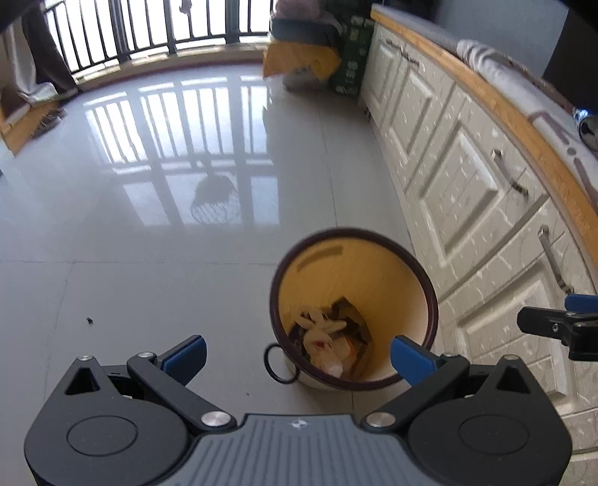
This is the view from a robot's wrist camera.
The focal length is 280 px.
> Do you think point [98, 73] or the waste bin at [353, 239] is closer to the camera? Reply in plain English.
The waste bin at [353, 239].
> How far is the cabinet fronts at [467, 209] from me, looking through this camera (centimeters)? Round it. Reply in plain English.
About 47 centimetres.
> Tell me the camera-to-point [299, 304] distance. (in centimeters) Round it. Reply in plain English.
About 55 centimetres from the camera.
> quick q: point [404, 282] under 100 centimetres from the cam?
yes
